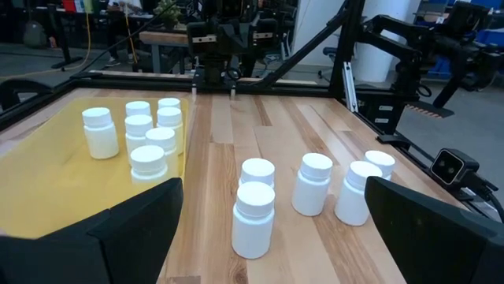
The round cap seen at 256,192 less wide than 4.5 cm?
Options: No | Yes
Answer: Yes
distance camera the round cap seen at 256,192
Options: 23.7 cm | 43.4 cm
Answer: 23.7 cm
